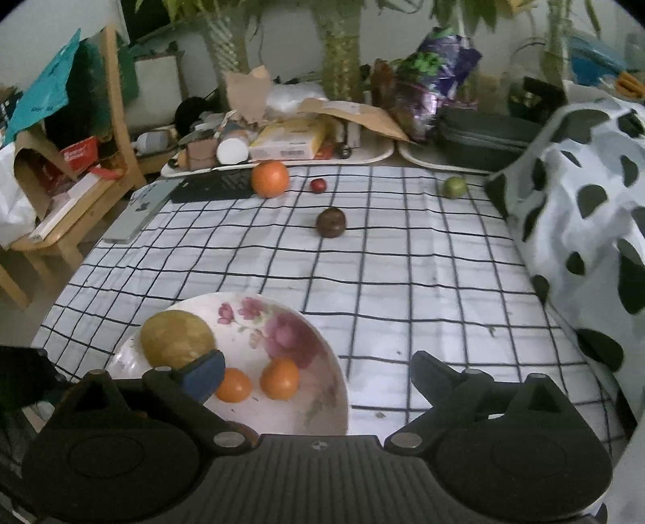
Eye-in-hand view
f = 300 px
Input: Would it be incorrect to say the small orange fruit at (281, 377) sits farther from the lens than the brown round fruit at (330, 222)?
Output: yes
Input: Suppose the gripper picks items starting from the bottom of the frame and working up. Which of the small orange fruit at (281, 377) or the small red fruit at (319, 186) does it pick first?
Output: the small orange fruit
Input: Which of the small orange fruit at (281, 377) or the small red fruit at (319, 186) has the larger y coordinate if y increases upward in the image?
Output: the small red fruit
